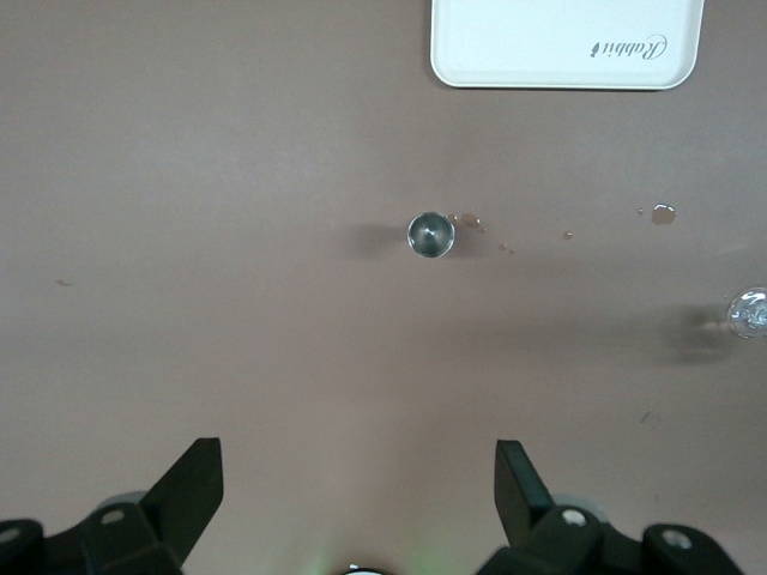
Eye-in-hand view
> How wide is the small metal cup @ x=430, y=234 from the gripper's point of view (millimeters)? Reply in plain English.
The small metal cup @ x=430, y=234 measures 48 millimeters across.
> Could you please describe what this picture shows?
A robot gripper's dark fingers are over a plain greyish-brown surface with a small round metal object, a few drops of liquid, a clear object at the right edge and part of a white tray-like object at the top.
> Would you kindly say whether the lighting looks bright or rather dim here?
Rather dim, with soft shadows
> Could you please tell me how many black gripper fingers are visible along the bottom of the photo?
Two gripper fingers
